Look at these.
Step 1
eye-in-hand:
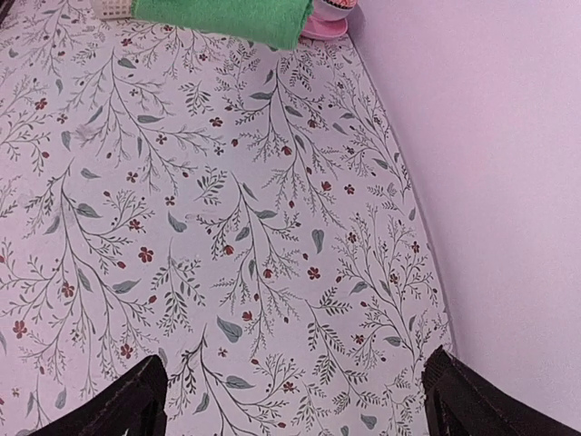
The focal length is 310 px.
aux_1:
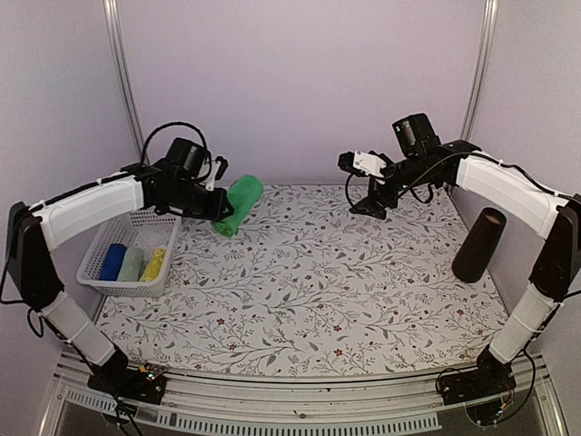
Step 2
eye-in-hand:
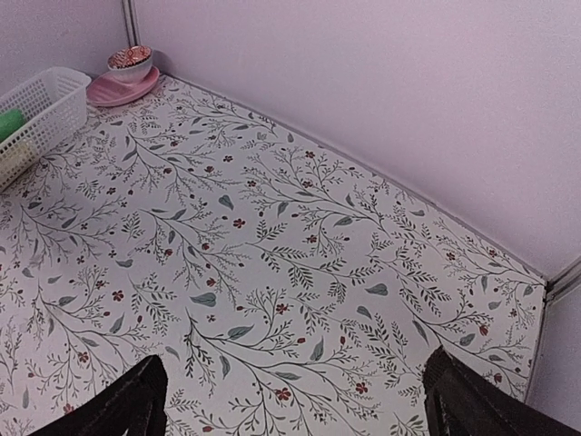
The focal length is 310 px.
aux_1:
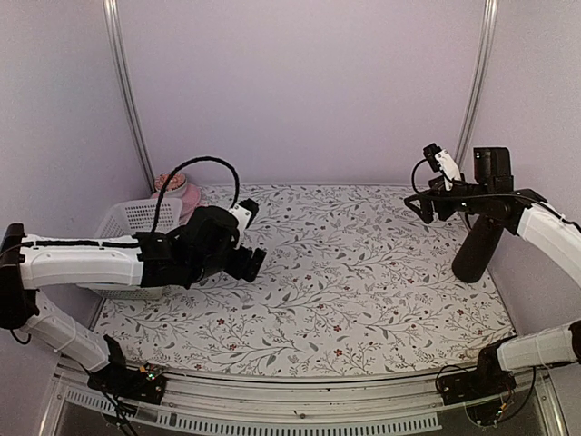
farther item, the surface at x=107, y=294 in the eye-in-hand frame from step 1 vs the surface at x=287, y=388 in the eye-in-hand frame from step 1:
The surface at x=287, y=388 in the eye-in-hand frame from step 1.
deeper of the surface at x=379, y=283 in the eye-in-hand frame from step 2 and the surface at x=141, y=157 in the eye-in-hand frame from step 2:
The surface at x=141, y=157 in the eye-in-hand frame from step 2.
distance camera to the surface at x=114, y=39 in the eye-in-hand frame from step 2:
69.3 cm.
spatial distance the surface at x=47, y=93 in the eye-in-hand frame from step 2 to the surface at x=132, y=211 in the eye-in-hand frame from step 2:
51.3 cm.
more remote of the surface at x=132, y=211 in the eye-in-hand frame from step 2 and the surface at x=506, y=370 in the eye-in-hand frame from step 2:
The surface at x=132, y=211 in the eye-in-hand frame from step 2.
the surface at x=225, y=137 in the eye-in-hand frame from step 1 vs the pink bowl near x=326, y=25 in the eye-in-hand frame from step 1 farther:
The pink bowl near x=326, y=25 in the eye-in-hand frame from step 1.
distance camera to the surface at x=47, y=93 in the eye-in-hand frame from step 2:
58.7 cm.
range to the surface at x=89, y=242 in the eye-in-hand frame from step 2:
39.9 cm.
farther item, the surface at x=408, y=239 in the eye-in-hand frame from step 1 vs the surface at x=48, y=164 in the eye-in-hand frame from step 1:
The surface at x=408, y=239 in the eye-in-hand frame from step 1.
